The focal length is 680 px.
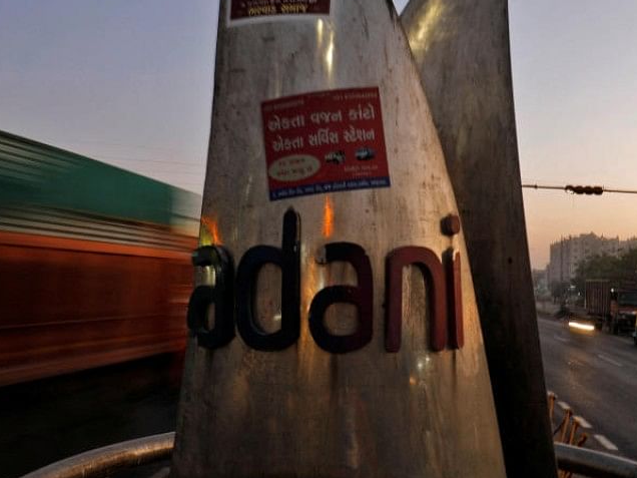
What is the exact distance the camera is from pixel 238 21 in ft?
8.76

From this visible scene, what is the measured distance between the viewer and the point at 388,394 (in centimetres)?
248

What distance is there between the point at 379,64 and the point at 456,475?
158 cm

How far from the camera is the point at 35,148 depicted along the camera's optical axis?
1196cm

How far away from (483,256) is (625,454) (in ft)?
26.8

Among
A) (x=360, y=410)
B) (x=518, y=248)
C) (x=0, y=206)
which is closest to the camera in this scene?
(x=360, y=410)

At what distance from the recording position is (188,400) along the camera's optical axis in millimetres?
2653

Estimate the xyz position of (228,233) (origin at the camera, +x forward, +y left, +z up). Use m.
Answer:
(2.61, 0.34, 0.02)

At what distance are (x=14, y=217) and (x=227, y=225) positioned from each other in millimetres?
9848

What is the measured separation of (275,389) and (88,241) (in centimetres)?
1148

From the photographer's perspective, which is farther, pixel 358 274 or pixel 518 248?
pixel 518 248

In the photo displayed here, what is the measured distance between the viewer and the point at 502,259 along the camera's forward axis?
10.3 feet

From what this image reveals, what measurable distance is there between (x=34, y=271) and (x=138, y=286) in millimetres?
3320

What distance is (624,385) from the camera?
57.0ft

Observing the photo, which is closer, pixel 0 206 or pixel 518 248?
pixel 518 248

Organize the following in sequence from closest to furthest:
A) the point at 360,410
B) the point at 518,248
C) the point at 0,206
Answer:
the point at 360,410, the point at 518,248, the point at 0,206

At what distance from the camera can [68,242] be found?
41.3ft

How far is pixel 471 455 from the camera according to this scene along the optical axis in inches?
103

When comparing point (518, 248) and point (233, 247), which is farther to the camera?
point (518, 248)

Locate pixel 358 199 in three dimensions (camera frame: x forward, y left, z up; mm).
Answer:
(2524, -151, 148)

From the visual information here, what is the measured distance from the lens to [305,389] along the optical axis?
2476 mm

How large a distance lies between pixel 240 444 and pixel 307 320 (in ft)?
1.68

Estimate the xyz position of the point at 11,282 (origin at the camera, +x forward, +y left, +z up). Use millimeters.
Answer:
(11257, 4887, -669)
